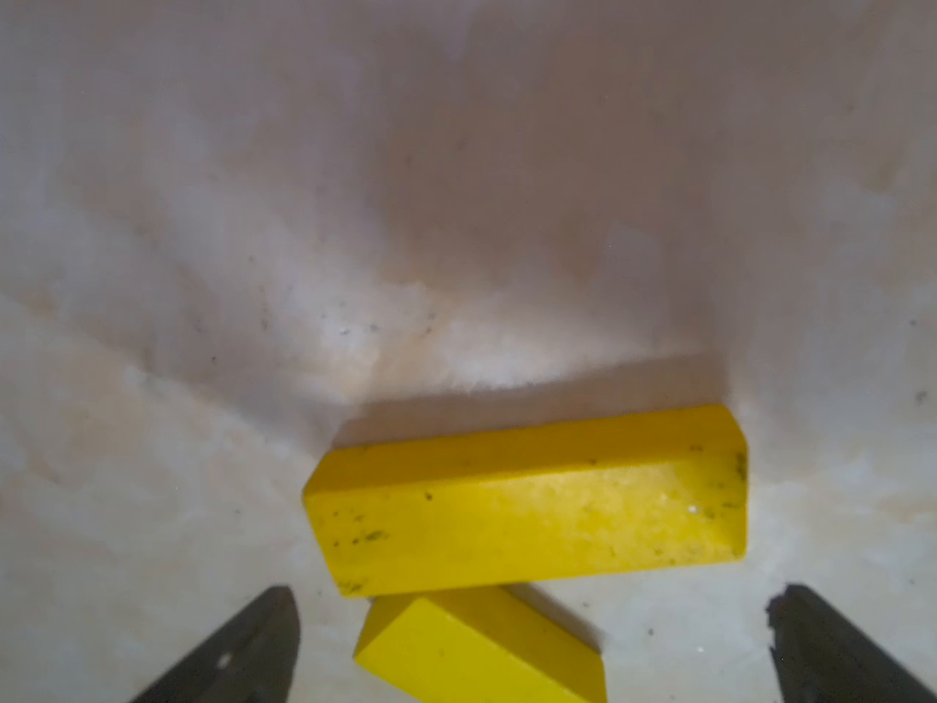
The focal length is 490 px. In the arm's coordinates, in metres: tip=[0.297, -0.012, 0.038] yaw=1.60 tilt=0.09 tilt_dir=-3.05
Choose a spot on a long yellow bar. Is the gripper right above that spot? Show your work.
Long yellow bar: pixel (527, 504)
Spot straight below the gripper: (533, 565)
Gap right in the picture ≈ -0.001 m
Gap up in the picture ≈ 0.016 m
Picture right, in the arm's axes = (cos(yaw), sin(yaw)) = (cos(1.60), sin(1.60)) = (-0.029, 1.000)
Picture up, in the arm's axes = (-sin(yaw), cos(yaw)) = (-1.000, -0.029)
Move = gap right × picture right + gap up × picture up = -0.001 × (-0.029, 1.000) + 0.016 × (-1.000, -0.029) = (-0.016, -0.001) m
Goal = tip + move = (0.297, -0.012) + (-0.016, -0.001) = (0.281, -0.013) m
Distance to move = √((-0.016)² + (-0.001)²) = 0.016 m
Lined up (within 0.02 m)? 0.016 < 0.02, so yes
